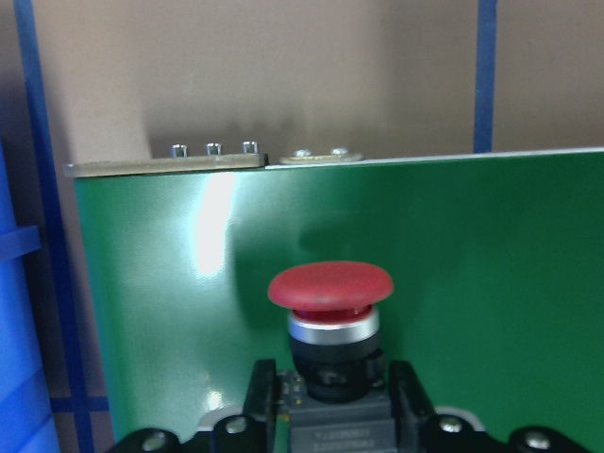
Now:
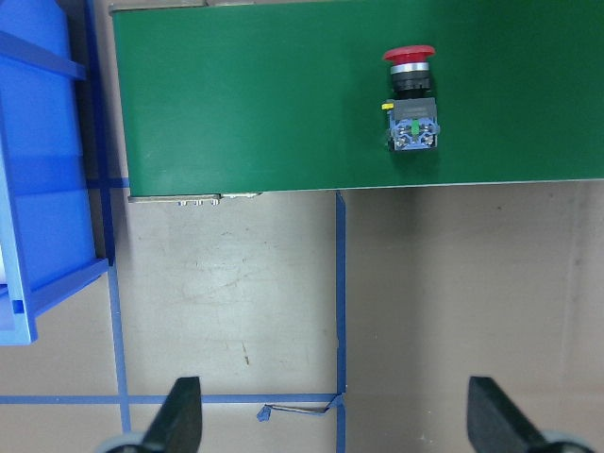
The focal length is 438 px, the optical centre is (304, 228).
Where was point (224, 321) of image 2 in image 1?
out of view
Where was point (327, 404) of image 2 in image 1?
out of view
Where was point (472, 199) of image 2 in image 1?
out of view
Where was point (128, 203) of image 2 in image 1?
hidden
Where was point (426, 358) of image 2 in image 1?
out of view
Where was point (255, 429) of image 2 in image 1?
out of view
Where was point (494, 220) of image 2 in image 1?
out of view
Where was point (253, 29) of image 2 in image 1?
[360, 208]
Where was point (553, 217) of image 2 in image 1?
out of view
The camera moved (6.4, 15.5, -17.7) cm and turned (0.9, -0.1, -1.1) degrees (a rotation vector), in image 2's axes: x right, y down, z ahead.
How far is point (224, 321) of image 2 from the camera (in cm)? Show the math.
Match in image 1: out of view, so can't triangulate
Depth by eye: about 46.5 cm
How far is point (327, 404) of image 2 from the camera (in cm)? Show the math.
Match in image 1: out of view, so can't triangulate
Depth by eye: about 47.9 cm
